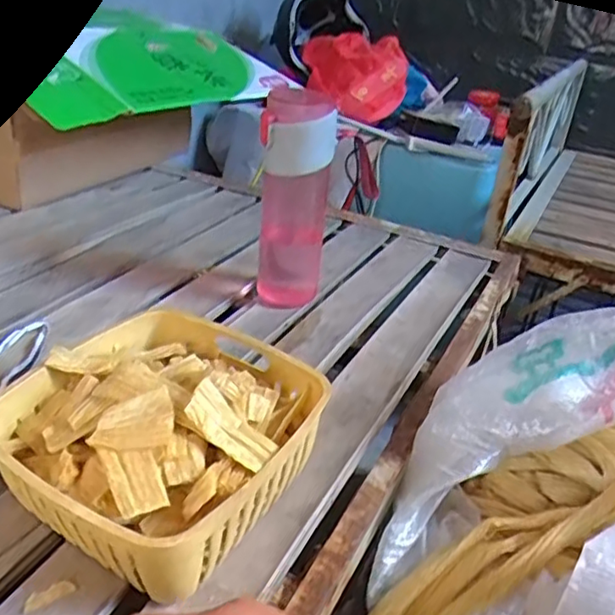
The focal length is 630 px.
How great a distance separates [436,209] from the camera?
53.21 inches

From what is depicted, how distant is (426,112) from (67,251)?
90.3cm

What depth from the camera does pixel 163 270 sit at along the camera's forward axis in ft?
2.440

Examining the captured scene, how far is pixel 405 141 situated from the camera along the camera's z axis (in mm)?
1240

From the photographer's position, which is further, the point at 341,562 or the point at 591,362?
the point at 591,362

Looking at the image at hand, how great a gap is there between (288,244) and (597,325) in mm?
314

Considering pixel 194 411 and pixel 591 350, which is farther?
pixel 591 350

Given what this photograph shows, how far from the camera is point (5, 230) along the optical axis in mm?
773

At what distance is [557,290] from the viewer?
99.1 cm

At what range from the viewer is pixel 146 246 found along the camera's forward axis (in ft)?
2.619

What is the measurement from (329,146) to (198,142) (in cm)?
98.4

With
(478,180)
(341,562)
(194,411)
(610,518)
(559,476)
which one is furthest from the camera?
(478,180)

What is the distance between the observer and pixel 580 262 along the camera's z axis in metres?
0.982

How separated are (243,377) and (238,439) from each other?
0.047 metres

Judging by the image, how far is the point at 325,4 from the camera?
1.396 meters

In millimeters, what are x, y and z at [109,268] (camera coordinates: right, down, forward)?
(-232, -45, 739)

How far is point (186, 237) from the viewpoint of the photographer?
2.693ft

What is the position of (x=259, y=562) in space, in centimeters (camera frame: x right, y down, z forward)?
(-3.2, 17.0, 41.9)

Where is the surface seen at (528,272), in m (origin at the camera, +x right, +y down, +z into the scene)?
(0.357, -0.057, 1.018)

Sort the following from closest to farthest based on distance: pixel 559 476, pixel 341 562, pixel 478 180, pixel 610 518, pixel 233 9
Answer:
pixel 341 562 < pixel 610 518 < pixel 559 476 < pixel 478 180 < pixel 233 9

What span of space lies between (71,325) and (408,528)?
14.52 inches

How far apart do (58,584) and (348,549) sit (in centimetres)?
18.8

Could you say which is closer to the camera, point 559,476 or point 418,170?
point 559,476
